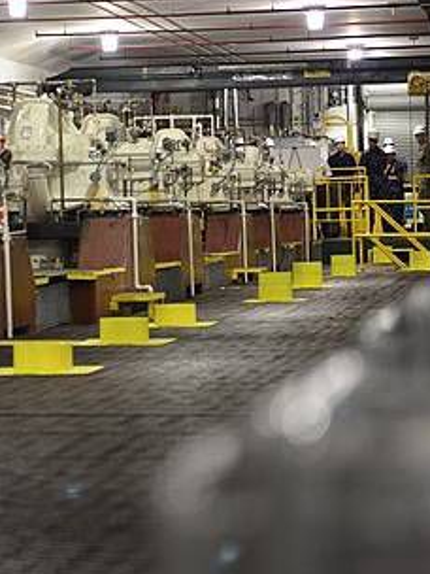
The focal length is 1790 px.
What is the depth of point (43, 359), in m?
9.91
